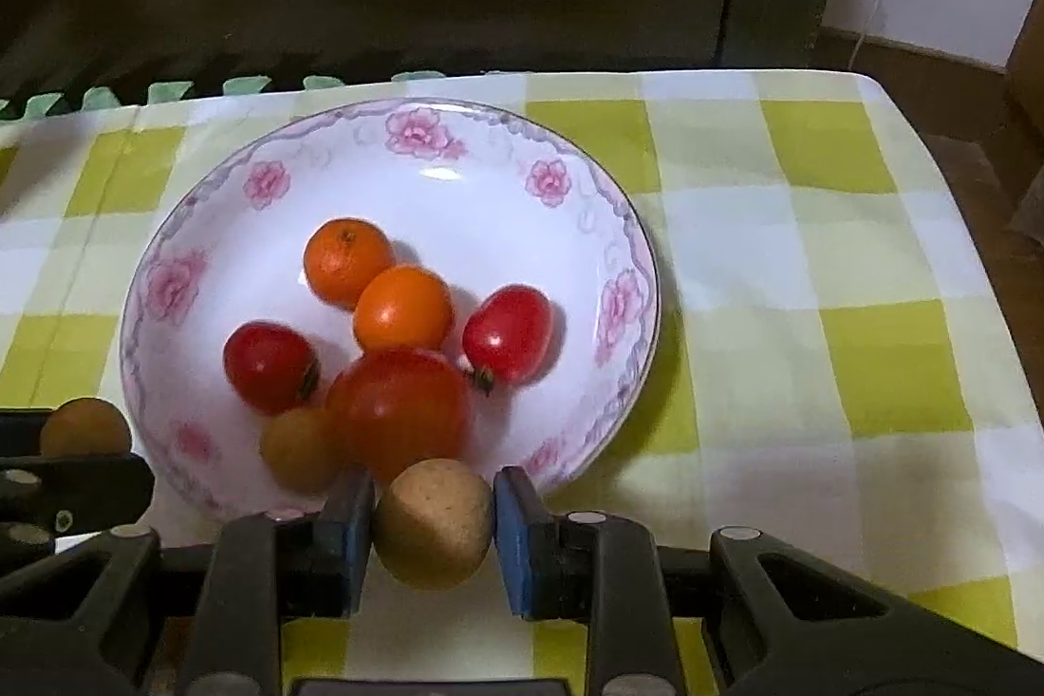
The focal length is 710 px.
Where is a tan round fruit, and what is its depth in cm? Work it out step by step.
Position in the image: (434, 521)
Endpoints: (432, 459), (432, 589)
Size in pixels = 589 − 459 = 130 px
Physical size ≈ 2.5 cm
Distance = focal length × physical size / size in pixels = 710 × 2.5 / 130 = 13.7 cm
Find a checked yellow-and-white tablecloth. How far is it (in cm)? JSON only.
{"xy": [851, 249], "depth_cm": 24.5}
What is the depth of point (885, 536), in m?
0.186
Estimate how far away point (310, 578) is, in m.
0.094
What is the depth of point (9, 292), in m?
0.286
